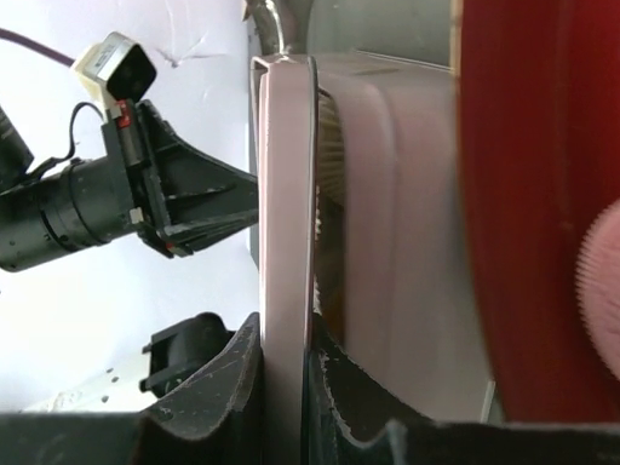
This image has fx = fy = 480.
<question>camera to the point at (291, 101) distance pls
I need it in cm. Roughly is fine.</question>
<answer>10</answer>
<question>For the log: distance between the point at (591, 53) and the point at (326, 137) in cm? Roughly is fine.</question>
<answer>6</answer>
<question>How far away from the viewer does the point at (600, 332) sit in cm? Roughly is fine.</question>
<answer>11</answer>
